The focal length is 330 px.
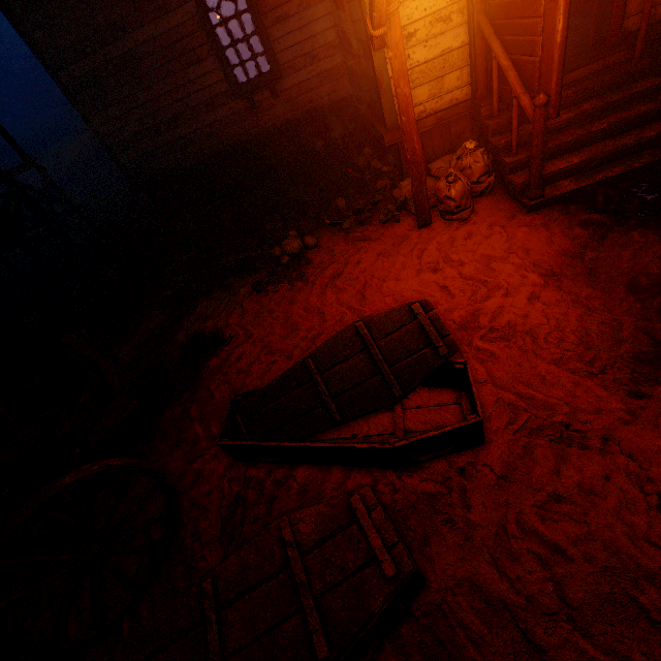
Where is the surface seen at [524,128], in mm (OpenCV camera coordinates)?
(2406, -2508, 4105)

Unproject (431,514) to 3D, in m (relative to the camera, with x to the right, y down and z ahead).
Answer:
(0.65, 1.18, 2.12)

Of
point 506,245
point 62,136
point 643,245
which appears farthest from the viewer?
point 62,136

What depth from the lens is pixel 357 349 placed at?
2619 mm

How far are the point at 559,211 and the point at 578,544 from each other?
3470 mm

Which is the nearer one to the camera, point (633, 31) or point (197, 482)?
point (197, 482)

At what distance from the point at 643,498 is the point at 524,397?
816 millimetres

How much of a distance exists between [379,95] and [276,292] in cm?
300

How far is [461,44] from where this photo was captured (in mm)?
4145

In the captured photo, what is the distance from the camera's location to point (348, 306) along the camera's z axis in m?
3.88

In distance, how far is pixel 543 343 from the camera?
105 inches

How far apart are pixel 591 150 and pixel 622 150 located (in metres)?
0.30

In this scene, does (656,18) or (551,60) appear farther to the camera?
(656,18)

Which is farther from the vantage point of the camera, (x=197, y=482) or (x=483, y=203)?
(x=483, y=203)

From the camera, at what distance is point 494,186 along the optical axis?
4.64 metres

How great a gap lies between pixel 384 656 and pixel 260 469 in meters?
1.44

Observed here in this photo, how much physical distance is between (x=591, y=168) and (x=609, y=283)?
1913 mm

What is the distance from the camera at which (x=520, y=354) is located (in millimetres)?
2695

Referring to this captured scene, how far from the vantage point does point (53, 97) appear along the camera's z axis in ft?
99.8

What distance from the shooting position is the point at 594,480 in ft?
6.35

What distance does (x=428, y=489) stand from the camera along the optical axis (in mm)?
2201

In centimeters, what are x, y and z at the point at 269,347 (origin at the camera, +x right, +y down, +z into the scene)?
(-72, 20, 385)

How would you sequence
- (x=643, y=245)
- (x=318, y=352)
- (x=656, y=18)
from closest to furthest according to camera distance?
(x=318, y=352)
(x=643, y=245)
(x=656, y=18)
